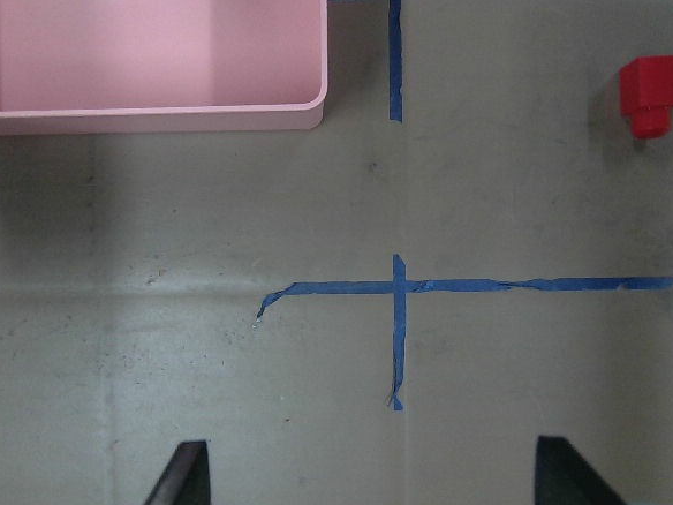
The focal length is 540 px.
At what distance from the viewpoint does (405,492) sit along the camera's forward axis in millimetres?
443

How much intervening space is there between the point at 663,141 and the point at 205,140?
0.366m

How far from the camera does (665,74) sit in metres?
0.392

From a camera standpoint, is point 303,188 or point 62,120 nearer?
point 62,120

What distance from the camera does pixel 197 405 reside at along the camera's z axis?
44.7cm

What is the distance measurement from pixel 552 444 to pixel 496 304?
12.07 inches

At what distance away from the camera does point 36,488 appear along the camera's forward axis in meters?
0.455

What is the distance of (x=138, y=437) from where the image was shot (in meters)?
0.450

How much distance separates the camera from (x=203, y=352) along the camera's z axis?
0.446m

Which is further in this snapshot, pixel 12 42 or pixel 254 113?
pixel 12 42

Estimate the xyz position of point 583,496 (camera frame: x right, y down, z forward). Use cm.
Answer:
(5.4, 5.4, 11.8)

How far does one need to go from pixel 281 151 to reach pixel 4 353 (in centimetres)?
29.3

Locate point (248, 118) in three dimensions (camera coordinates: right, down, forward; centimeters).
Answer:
(-6.1, -9.3, 37.2)

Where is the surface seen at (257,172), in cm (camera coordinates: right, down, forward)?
(-6.5, -6.6, 44.0)

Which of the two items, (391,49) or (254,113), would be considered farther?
(391,49)

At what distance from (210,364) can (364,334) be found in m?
0.131

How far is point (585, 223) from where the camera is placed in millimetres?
431

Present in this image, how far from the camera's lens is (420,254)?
1.432 ft

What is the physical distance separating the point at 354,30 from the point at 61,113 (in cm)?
22.9

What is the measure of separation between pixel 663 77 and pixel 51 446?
22.35 inches

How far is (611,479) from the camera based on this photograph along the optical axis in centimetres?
43.6
